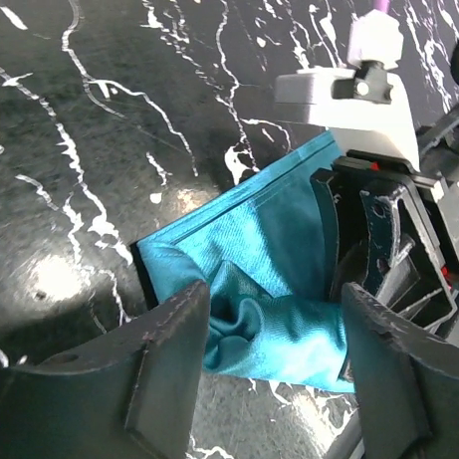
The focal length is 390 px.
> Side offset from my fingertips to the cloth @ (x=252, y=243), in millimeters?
17 millimeters left
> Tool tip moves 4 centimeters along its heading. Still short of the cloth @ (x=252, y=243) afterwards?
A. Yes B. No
A
